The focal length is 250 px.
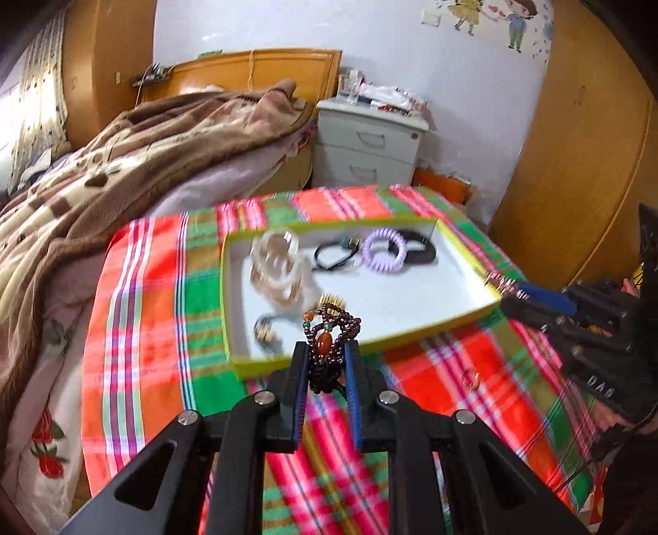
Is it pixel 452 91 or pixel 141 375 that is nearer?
pixel 141 375

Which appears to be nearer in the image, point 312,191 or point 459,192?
point 312,191

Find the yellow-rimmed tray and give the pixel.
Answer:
(230, 313)

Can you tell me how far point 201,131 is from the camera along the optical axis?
2.388 ft

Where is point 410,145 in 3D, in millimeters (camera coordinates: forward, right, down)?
(771, 303, -491)

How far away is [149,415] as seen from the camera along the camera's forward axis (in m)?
0.144

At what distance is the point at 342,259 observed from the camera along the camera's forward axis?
0.286 meters

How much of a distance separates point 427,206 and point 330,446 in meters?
0.393

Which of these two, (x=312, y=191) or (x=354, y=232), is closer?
(x=354, y=232)

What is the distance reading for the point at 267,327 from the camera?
204mm

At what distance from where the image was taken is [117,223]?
1.094 feet

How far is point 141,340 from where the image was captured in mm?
186

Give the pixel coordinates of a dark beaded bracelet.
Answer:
[331,346]

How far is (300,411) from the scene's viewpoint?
74 millimetres

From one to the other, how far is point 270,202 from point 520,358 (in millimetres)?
388

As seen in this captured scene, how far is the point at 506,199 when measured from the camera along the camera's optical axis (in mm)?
1101

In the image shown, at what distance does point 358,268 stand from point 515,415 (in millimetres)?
238

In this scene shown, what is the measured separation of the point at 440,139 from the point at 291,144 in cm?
76.7

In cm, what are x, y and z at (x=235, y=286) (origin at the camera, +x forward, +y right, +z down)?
(23.9, -8.9, 0.3)
